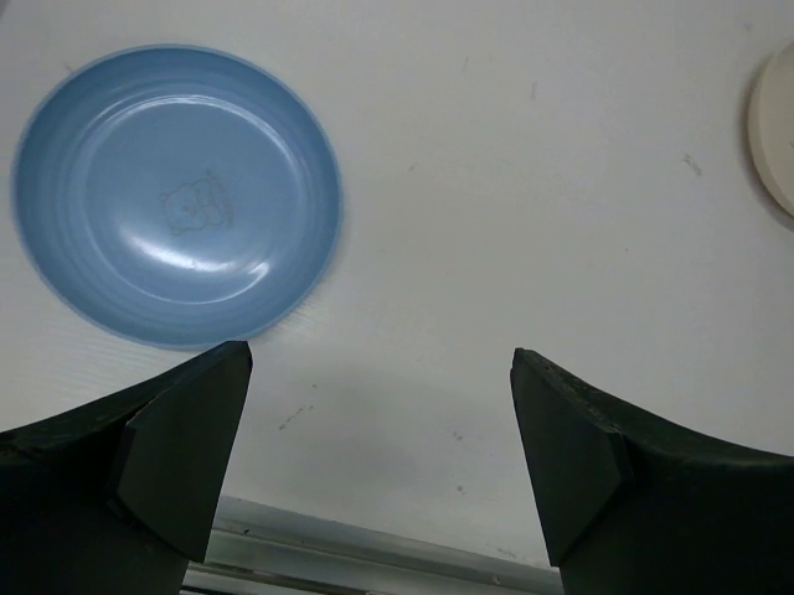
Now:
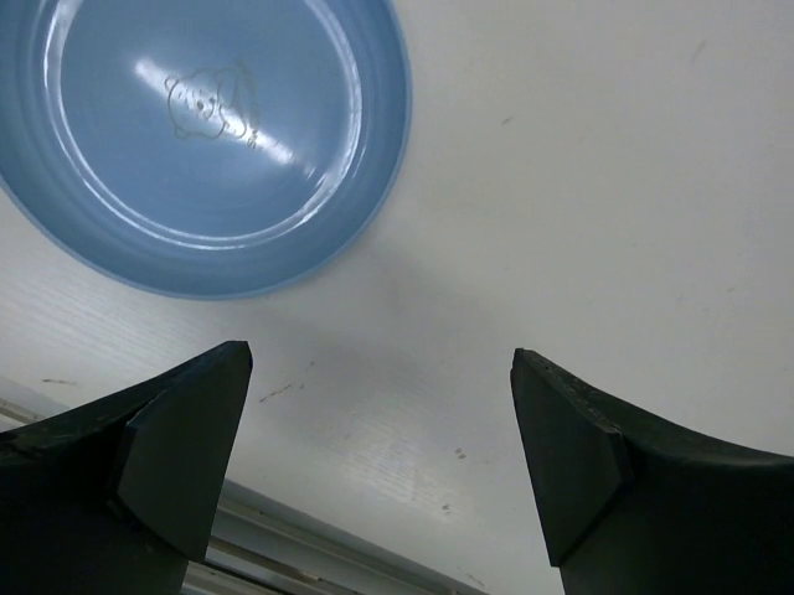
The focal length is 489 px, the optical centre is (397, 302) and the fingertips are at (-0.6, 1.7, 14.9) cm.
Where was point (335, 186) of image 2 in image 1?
[298, 244]
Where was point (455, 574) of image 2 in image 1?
[486, 551]
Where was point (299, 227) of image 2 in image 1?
[275, 279]
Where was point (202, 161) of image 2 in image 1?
[195, 248]
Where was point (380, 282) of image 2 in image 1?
[350, 308]
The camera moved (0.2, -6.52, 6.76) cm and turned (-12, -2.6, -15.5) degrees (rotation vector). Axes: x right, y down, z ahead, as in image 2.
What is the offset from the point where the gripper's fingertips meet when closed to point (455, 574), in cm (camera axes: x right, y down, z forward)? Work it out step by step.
In image 1: (486, 551)
Lens distortion: small
Corrected for the turn = (486, 551) rotated by (12, 2.6, 15.5) degrees = (449, 451)
Disparity in y = 451 − 574 = -123 px
Pixels from centre = 451 − 302 = 149 px
Depth = (focal length × move down − pixels from centre × move ahead) / disparity = (489 × (-6.52) − 149 × 6.76) / (-123) = (-3188.28 − 1007.24) / (-123) = -4195.52 / (-123) = 34.1 cm
Right of the camera ≈ 4.1 cm
Down from the camera ≈ 19.2 cm
Offset = (right, down, depth) − fingertips = (4.1, 19.2, 34.1) − (-0.6, 1.7, 14.9) = (4.7, 17.5, 19.2) cm
Between the fingers? no
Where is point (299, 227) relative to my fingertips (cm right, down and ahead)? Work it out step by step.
In image 1: (275, 279)
Lens distortion: small
Corrected for the turn = (275, 279) rotated by (12, 2.6, 15.5) degrees = (319, 146)
Disparity in y = 146 − 227 = -81 px
Pixels from centre = 146 − 302 = -156 px
Depth = (focal length × move down − pixels from centre × move ahead) / disparity = (489 × (-6.52) − (-156) × 6.76) / (-81) = (-3188.28 − (-1054.56)) / (-81) = -2133.72 / (-81) = 26.3 cm
Right of the camera = (x − centre x) × depth / focal length = (299 − 397) × 26.3 / 489 = -5.3 cm
Down from the camera = (y − centre y) × depth / focal length = (227 − 302) × 26.3 / 489 = -4.0 cm
Offset = (right, down, depth) − fingertips = (-5.3, -4.0, 26.3) − (-0.6, 1.7, 14.9) = (-4.7, -5.7, 11.4) cm
Between the fingers? no
